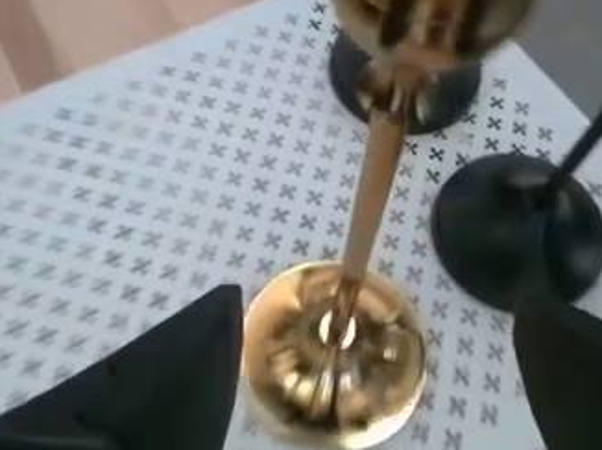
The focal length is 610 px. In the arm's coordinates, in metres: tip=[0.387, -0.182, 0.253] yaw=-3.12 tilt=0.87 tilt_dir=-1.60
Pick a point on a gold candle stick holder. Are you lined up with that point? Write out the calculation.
Gold candle stick holder: at (333, 358)
Where the gripper would land, going straight down: (340, 418)
Error right in the picture ≈ -0.003 m
Error up in the picture ≈ 0.017 m
Picture right, in the arm's axes = (cos(yaw), sin(yaw)) = (cos(-3.12), sin(-3.12)) = (-1.000, -0.022)
Picture up, in the arm's axes = (-sin(yaw), cos(yaw)) = (0.022, -1.000)
Move = error right × picture right + error up × picture up = -0.003 × (-1.000, -0.022) + 0.017 × (0.022, -1.000) = (0.003, -0.017) m
Goal = tip + move = (0.387, -0.182) + (0.003, -0.017) = (0.390, -0.199) m
Length of the move = √(0.003² + (-0.017)²) = 0.017 m
Lined up (within 0.02 m)? 0.017 < 0.02, so yes
